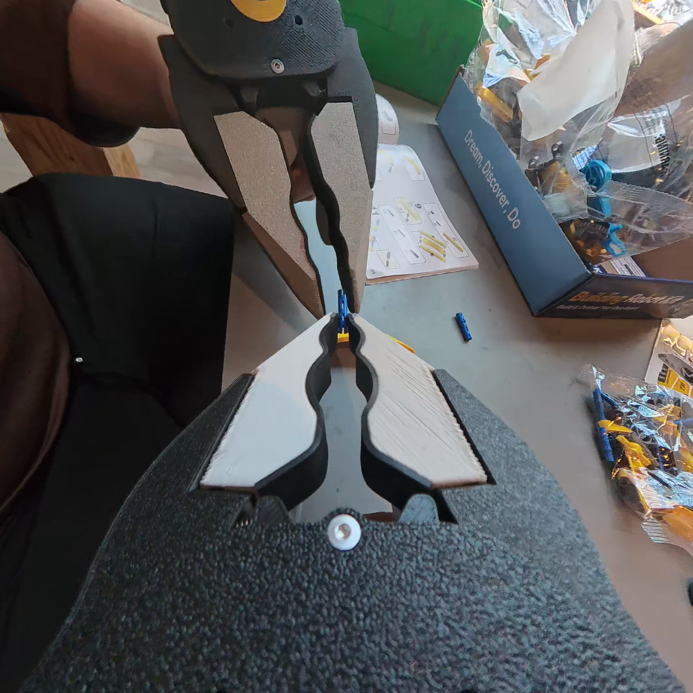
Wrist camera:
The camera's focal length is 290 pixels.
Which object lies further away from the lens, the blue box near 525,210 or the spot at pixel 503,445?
the blue box near 525,210
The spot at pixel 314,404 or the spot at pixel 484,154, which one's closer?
the spot at pixel 314,404
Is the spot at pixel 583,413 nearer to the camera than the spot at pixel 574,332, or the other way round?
the spot at pixel 583,413
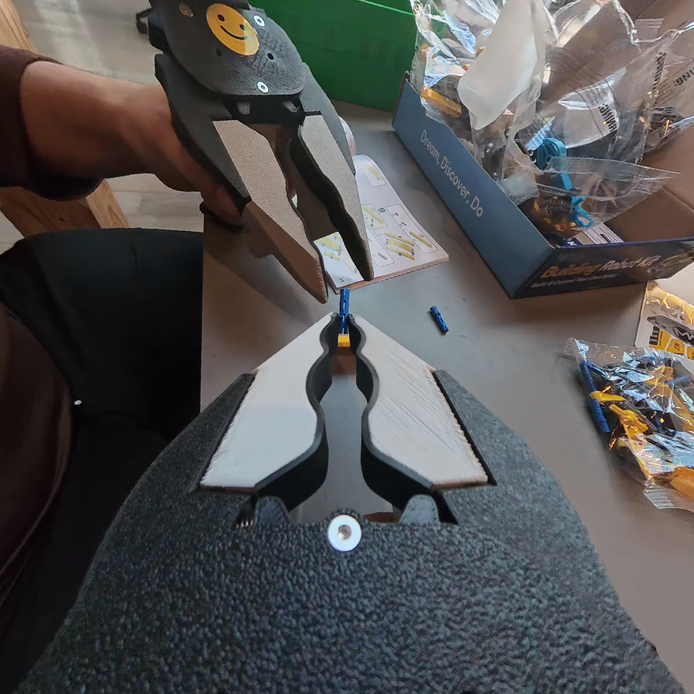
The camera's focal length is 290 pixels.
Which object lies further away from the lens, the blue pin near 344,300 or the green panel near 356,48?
the green panel
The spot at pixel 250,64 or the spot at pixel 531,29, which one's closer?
the spot at pixel 250,64
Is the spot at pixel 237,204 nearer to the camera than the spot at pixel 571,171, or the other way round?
the spot at pixel 237,204
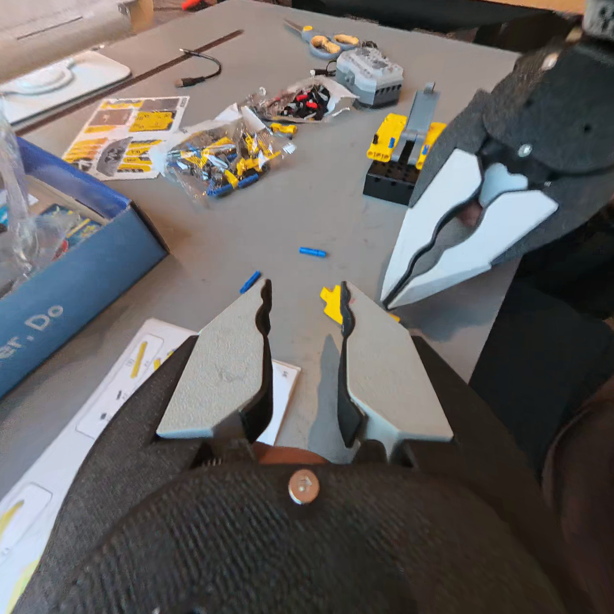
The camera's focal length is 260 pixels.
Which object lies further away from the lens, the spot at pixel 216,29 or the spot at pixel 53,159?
the spot at pixel 216,29
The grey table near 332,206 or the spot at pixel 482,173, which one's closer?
the spot at pixel 482,173
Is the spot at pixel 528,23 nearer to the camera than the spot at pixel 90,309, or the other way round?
the spot at pixel 90,309
